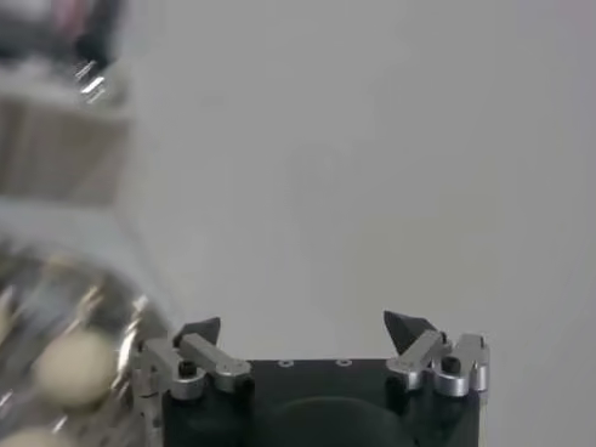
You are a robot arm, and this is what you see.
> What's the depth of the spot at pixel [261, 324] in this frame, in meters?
0.635 meters
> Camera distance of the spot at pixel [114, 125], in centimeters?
95.4 centimeters
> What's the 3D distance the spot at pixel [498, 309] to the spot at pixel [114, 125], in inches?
35.6 inches
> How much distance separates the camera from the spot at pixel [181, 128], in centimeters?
79.0 centimeters
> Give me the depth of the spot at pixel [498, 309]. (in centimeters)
41.8 centimeters
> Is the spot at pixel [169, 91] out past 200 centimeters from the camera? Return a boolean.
false
